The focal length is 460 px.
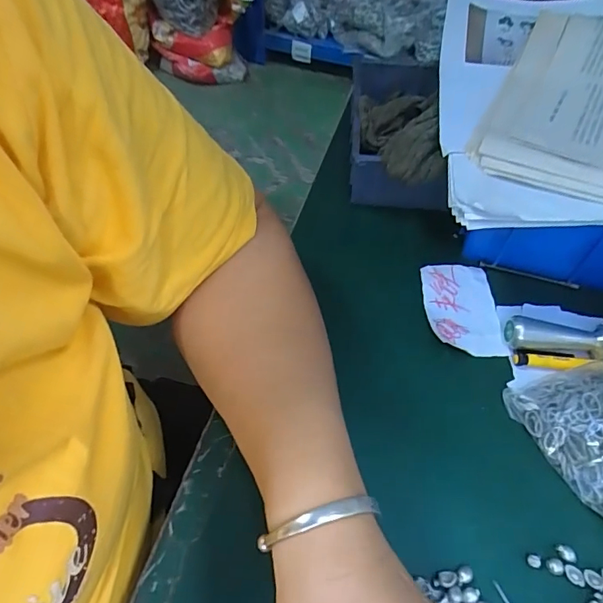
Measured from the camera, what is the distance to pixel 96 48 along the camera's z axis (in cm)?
17.0

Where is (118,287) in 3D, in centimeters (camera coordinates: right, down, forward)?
(-8.2, -0.6, 20.6)

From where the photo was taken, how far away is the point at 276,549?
0.593 ft

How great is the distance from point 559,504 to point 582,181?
0.18 m

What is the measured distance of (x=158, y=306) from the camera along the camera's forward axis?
0.23 metres

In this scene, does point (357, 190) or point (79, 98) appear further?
point (357, 190)

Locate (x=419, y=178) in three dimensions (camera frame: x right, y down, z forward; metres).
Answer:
(0.082, -0.086, 0.320)

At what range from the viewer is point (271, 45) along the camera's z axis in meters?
2.43

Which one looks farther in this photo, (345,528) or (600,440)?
(600,440)

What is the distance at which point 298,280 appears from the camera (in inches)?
10.46

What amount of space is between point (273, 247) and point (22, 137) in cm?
14.3

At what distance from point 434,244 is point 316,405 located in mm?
200

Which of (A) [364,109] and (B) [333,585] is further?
(A) [364,109]

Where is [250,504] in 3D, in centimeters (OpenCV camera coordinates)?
(-2.8, 11.1, 25.3)

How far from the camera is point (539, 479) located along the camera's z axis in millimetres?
267

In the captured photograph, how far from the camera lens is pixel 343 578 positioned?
0.529 ft

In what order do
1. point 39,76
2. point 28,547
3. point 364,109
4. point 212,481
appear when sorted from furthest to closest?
point 364,109
point 212,481
point 28,547
point 39,76

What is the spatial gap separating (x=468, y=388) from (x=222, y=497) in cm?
16.7

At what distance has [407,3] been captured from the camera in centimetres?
166.5

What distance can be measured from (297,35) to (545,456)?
7.769 ft

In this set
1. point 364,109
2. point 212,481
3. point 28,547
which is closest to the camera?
point 28,547

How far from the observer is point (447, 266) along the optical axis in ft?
1.14

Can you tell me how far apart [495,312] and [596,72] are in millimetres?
180
